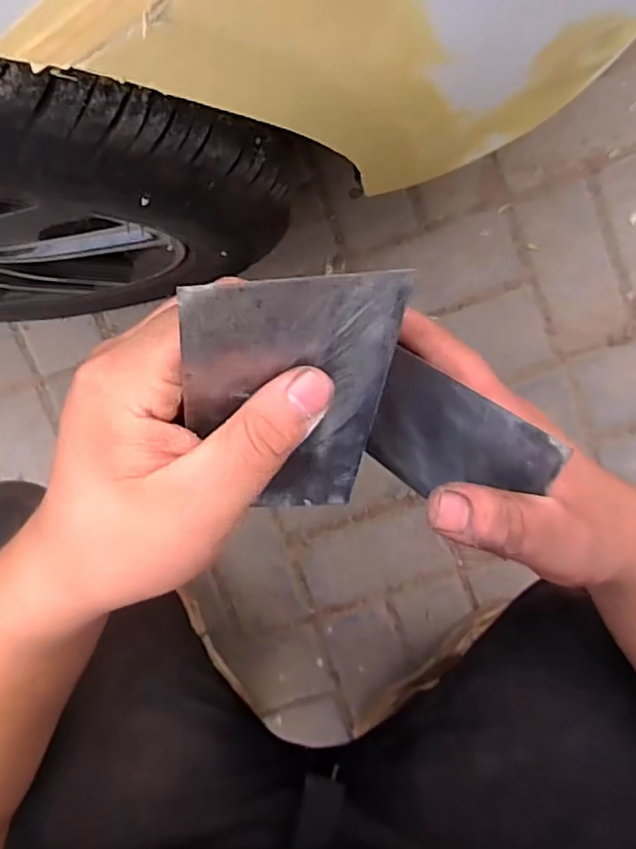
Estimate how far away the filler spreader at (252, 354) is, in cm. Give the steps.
Edges: (293, 278), (293, 506)
Actual span: about 8.7 cm
Span in the image = 506 - 278 = 228 px
Focal length: about 590 px
Depth = focal length * actual span / span in the image = 590 * 8.7 / 228 = 22.5 cm
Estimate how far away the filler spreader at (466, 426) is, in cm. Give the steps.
Edges: (382, 393), (547, 492)
Actual span: about 8.5 cm
Span in the image = sqrt((547 - 382)^2 + (492 - 393)^2) = 192 px
Depth = focal length * actual span / span in the image = 590 * 8.5 / 192 = 26.1 cm
